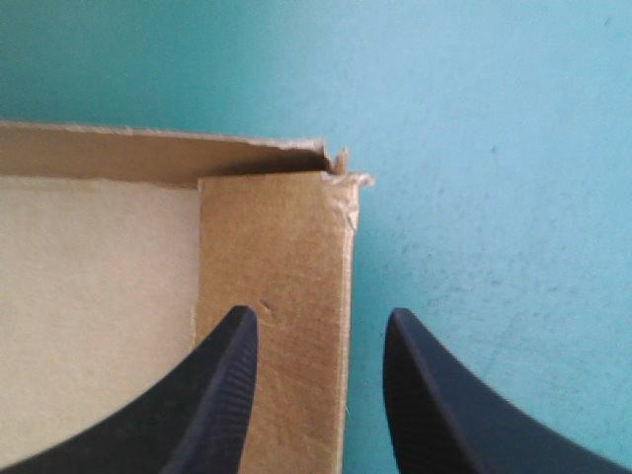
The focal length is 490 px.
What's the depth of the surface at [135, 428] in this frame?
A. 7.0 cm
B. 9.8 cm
A
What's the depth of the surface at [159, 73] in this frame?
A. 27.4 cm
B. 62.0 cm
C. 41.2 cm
A
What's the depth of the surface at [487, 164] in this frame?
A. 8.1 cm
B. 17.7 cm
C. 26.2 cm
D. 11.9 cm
C
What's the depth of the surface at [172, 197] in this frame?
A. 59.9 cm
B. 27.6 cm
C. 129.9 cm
B
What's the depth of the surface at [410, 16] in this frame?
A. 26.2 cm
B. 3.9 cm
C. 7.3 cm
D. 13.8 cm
A
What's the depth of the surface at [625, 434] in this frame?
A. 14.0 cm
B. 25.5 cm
B
